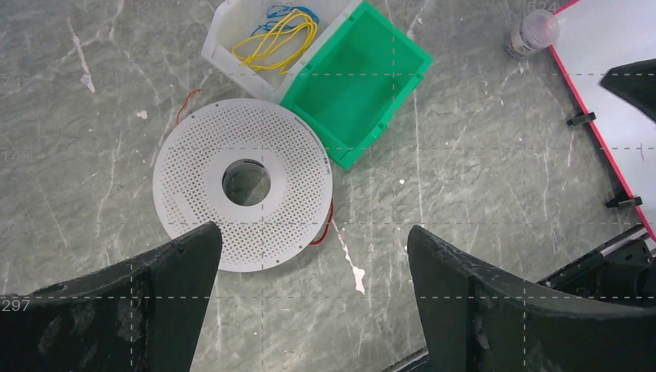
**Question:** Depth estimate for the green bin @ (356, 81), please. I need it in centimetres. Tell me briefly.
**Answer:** About 49.5 centimetres from the camera.

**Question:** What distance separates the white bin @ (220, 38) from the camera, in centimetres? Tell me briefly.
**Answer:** Maybe 42.3 centimetres.

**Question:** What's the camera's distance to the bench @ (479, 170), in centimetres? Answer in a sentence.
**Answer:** The depth is 51.8 centimetres.

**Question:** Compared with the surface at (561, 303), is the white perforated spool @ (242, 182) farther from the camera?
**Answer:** Yes.

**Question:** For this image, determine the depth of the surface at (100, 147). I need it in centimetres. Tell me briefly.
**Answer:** Depth: 41.6 centimetres.

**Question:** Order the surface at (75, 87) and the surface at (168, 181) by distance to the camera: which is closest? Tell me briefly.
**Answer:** Going with the surface at (168, 181).

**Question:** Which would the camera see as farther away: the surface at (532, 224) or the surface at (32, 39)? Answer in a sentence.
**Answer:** The more distant is the surface at (532, 224).

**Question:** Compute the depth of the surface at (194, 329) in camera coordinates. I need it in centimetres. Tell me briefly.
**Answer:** Roughly 11.8 centimetres.

